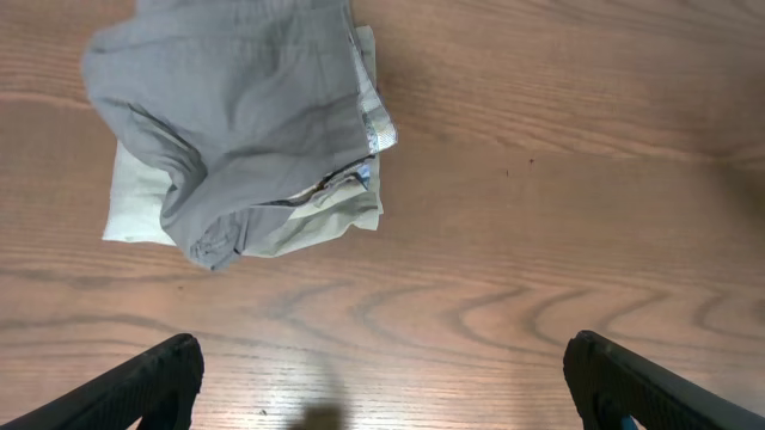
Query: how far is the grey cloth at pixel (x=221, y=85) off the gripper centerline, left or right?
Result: Left: 16.8 centimetres.
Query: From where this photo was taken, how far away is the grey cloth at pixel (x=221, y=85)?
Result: About 39.7 centimetres.
